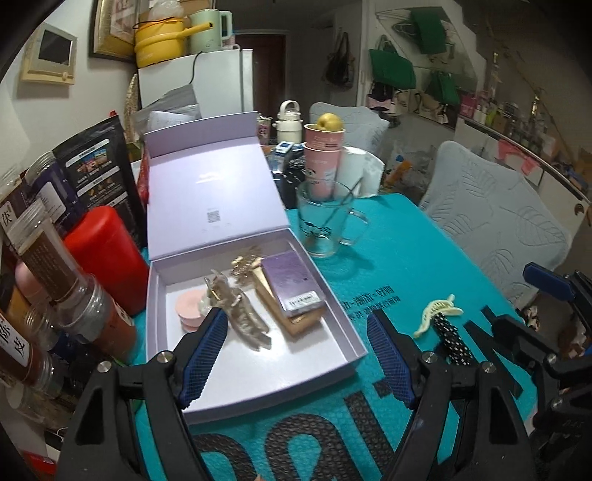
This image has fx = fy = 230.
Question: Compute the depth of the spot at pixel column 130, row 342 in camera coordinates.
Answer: 0.221 m

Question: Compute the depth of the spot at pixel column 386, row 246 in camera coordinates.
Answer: 0.401 m

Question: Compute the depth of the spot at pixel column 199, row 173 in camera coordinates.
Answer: 0.354 m

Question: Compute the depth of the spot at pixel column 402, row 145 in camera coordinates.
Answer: 1.918 m

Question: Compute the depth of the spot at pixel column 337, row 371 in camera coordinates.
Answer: 0.196 m

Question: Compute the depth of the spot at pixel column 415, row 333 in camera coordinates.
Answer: 0.255 m

